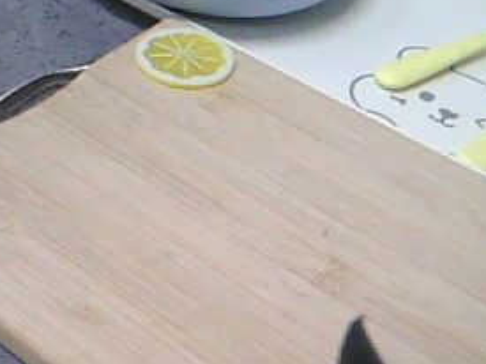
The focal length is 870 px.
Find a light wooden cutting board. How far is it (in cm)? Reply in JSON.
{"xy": [172, 248], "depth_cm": 39.8}
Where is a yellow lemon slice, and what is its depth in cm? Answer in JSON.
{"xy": [182, 57], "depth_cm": 50.1}
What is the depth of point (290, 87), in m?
0.50
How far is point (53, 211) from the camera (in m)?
0.41
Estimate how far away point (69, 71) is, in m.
0.50
